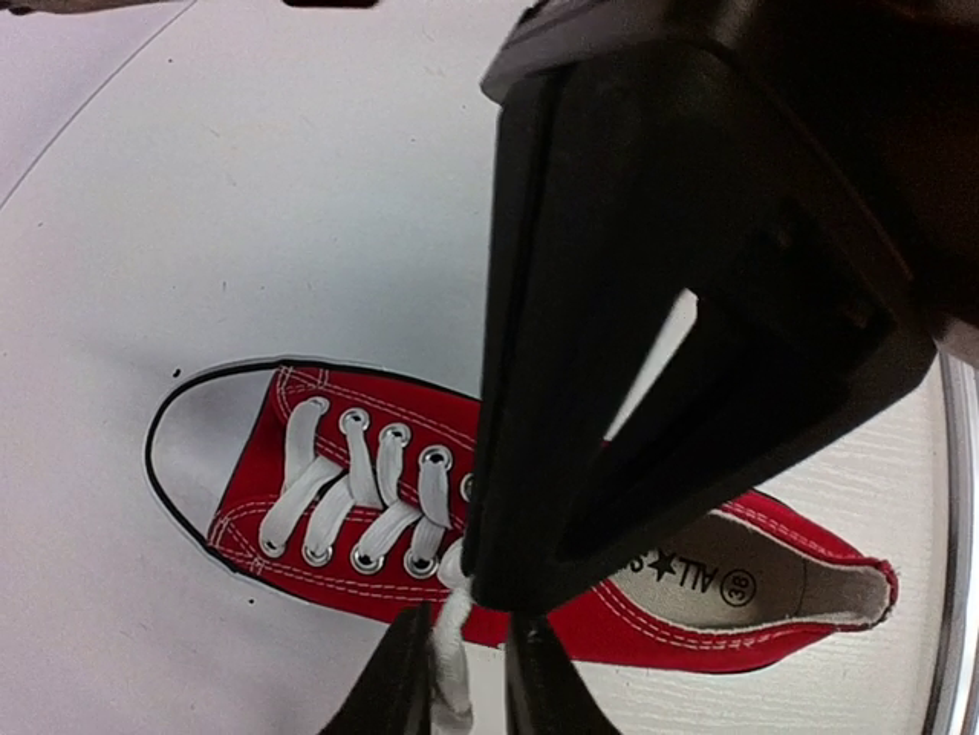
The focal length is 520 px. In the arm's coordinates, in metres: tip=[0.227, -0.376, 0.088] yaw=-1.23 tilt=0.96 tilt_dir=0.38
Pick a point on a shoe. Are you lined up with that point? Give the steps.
Shoe: at (317, 475)
Spot straight below the gripper: (481, 622)
Error right in the image ~ -0.053 m
Error up in the image ~ 0.043 m
Image right, in the arm's axes = (cos(yaw), sin(yaw)) = (cos(-1.23), sin(-1.23)) = (0.334, -0.942)
Image up, in the arm's axes = (-sin(yaw), cos(yaw)) = (0.942, 0.334)
Move = error right * image right + error up * image up = -0.053 * (0.334, -0.942) + 0.043 * (0.942, 0.334) = (0.023, 0.064) m
Target = tip + move = (0.227, -0.376) + (0.023, 0.064) = (0.250, -0.312) m
Length of the move = sqrt(0.023**2 + 0.064**2) = 0.068 m
Lined up (within 0.02 m)? 0.068 >= 0.02, so no
